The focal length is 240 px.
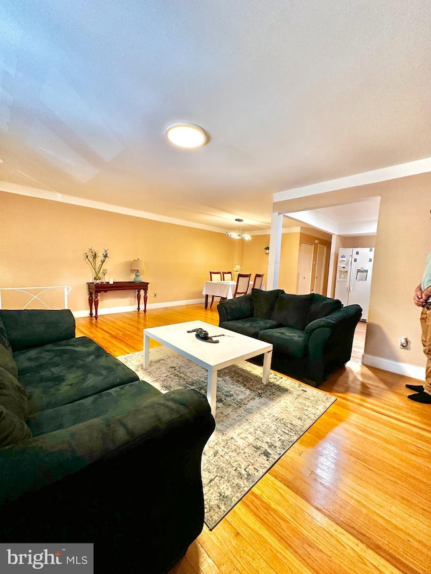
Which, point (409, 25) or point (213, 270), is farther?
point (213, 270)

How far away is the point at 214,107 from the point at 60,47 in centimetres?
101

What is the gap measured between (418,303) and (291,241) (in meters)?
4.89

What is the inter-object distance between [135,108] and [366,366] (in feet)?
12.0

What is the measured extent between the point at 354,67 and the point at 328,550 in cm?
255

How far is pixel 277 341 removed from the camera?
8.67 ft

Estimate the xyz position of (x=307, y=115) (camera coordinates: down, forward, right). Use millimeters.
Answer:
(-1377, 1909, 737)

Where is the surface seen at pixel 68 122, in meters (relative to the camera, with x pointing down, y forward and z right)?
(-1.46, 2.12, -1.31)

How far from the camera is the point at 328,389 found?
7.79 ft

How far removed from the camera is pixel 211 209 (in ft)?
17.1

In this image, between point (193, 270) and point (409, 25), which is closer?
point (409, 25)

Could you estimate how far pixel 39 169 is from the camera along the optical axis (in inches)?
130

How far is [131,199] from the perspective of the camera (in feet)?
15.3

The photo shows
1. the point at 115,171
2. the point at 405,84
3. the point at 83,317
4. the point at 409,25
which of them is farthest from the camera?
the point at 83,317

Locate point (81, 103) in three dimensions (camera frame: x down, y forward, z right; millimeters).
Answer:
(-1439, 1863, -1051)

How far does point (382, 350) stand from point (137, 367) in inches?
114

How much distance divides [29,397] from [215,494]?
1.13 metres

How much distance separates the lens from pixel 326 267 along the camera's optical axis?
810cm

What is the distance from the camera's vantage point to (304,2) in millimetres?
1120

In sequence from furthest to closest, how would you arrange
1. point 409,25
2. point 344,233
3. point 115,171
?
point 344,233
point 115,171
point 409,25

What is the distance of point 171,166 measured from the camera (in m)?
3.01

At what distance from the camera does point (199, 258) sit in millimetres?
7145

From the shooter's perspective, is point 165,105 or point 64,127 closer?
point 165,105
